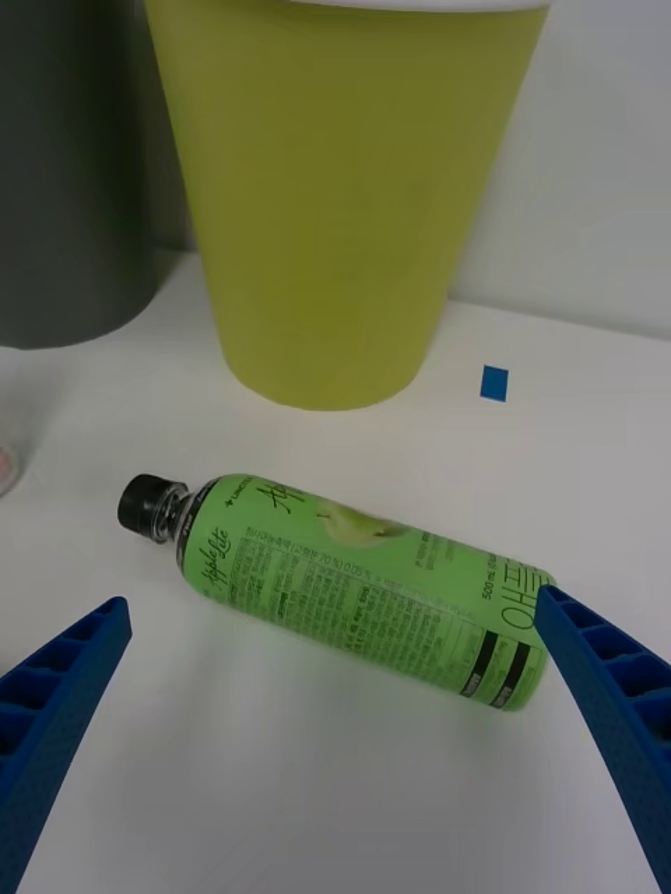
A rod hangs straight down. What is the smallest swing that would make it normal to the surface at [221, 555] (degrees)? 46°
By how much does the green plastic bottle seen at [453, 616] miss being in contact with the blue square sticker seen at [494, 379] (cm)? 17.9 centimetres
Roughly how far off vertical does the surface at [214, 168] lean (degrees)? 8°
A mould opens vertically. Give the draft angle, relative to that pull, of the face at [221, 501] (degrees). 78°
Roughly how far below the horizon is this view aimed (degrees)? 48°
